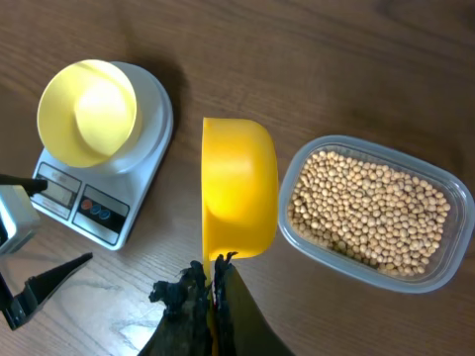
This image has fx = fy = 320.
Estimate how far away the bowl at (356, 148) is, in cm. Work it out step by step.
True size ≈ 12.2 cm
Opposite edges: (350, 276), (399, 153)
Size in pixels = sqrt((399 - 350)^2 + (276 - 153)^2) = 132 px
Depth = focal length * true size / size in pixels = 320 * 12.2 / 132 = 29.6 cm
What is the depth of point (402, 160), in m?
0.295
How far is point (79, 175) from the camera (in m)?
0.406
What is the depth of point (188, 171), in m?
0.402
